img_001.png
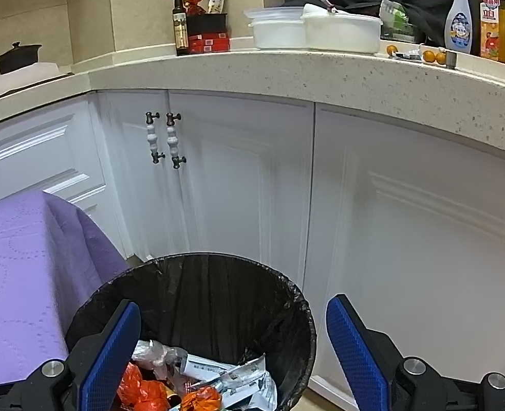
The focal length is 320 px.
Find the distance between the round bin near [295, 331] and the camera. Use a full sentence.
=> In this image, the depth of the round bin near [295, 331] is roughly 329 millimeters.
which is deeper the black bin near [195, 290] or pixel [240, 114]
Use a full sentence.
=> Comparing how far the black bin near [195, 290] and pixel [240, 114] are from the camera, the farther is pixel [240, 114].
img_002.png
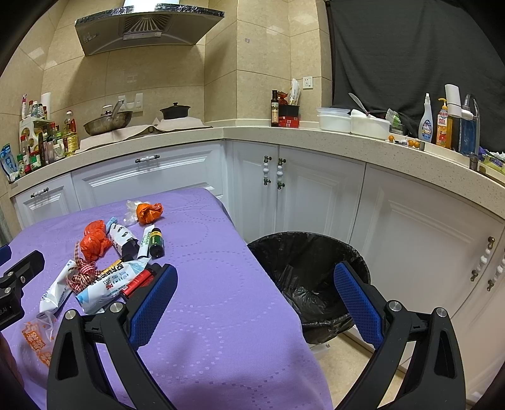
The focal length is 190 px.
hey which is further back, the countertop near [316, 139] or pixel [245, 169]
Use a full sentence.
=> Ranking the countertop near [316, 139] and pixel [245, 169] by depth, the farther comes out as pixel [245, 169].
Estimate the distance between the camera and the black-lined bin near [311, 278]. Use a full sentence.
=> The distance between the lens and the black-lined bin near [311, 278] is 471 millimeters.
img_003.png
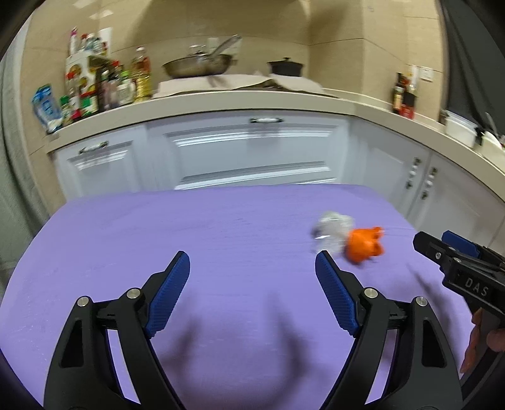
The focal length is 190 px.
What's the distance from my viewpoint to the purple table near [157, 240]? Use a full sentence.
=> In camera coordinates, the purple table near [157, 240] has a depth of 253 millimeters.
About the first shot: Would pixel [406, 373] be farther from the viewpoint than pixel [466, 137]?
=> No
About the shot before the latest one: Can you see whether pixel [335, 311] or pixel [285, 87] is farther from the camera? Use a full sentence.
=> Of pixel [335, 311] and pixel [285, 87], the one farther from the camera is pixel [285, 87].
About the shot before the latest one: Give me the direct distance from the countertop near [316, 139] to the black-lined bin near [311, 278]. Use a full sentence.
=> Measured in 3D, the distance from the countertop near [316, 139] to the black-lined bin near [311, 278] is 388 millimeters.
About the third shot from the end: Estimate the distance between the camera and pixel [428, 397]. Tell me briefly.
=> The camera is separated from pixel [428, 397] by 61 millimeters.
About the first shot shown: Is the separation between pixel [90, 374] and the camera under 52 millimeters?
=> No
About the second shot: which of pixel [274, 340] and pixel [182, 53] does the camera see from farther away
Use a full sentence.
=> Between pixel [274, 340] and pixel [182, 53], the more distant from the lens is pixel [182, 53].
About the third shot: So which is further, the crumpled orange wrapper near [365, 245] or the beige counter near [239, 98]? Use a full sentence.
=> In terms of distance to the camera, between the crumpled orange wrapper near [365, 245] and the beige counter near [239, 98] the larger belongs to the beige counter.
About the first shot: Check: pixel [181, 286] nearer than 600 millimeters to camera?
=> Yes
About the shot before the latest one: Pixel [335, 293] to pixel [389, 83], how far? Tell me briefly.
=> As the crow flies, pixel [335, 293] to pixel [389, 83] is 1078 millimeters.
